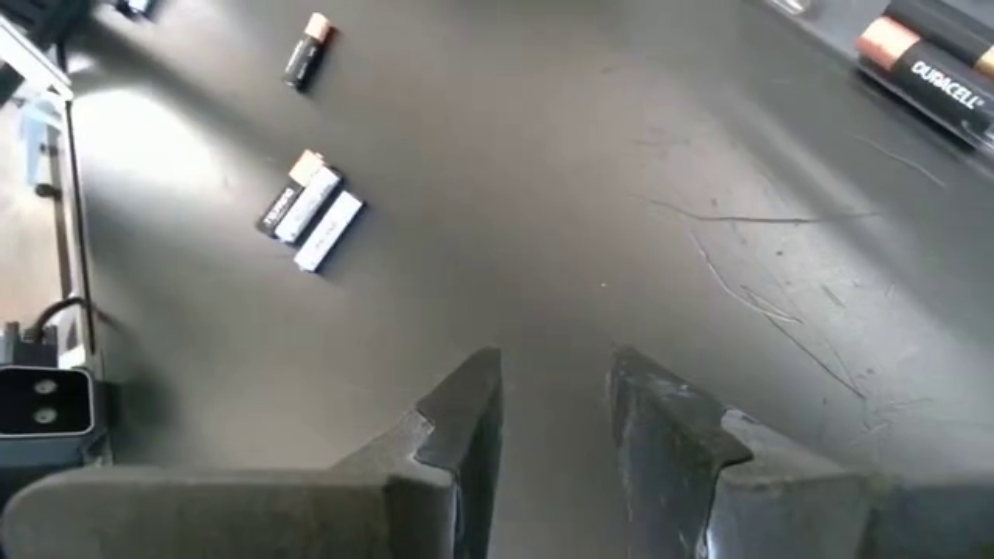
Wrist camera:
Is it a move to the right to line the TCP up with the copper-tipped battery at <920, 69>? Yes.
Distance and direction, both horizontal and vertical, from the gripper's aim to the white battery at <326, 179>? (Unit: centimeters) Left by 9.4 cm, up by 1.7 cm.
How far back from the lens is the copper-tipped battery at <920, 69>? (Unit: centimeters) 14.1 cm.
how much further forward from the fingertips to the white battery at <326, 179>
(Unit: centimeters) 14.9 cm.
